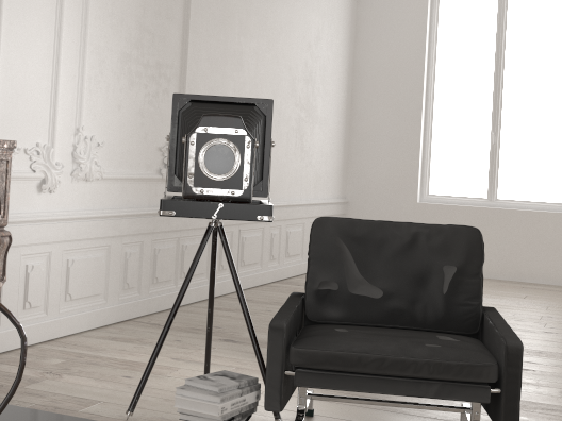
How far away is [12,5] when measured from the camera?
5361 mm

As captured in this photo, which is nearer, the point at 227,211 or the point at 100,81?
the point at 227,211

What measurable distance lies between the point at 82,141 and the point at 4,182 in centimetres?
143

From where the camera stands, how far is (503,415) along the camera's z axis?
3.60 m

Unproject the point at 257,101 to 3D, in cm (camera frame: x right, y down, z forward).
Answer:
(-12, -55, 468)

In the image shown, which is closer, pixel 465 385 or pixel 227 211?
pixel 465 385

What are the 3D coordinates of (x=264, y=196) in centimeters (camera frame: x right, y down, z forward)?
(-8, -7, 471)

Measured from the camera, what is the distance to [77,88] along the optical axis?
6045 millimetres

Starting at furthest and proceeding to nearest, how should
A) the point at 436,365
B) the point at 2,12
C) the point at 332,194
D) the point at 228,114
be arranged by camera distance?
the point at 332,194 → the point at 2,12 → the point at 228,114 → the point at 436,365

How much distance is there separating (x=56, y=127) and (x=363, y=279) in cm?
245

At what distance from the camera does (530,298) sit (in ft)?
31.2

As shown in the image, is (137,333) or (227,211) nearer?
(227,211)

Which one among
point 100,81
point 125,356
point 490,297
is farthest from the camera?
point 490,297

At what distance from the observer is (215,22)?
25.8 ft

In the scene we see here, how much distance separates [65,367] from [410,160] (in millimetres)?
6848

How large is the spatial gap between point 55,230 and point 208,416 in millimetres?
2718

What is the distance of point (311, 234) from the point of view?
4.48 meters

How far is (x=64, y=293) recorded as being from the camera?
20.1 feet

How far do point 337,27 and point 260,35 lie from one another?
7.71 ft

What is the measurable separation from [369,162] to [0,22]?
6.88 metres

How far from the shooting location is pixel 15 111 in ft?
18.0

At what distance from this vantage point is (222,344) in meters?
6.19

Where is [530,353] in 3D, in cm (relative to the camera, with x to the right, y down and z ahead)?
(171, 98, 656)
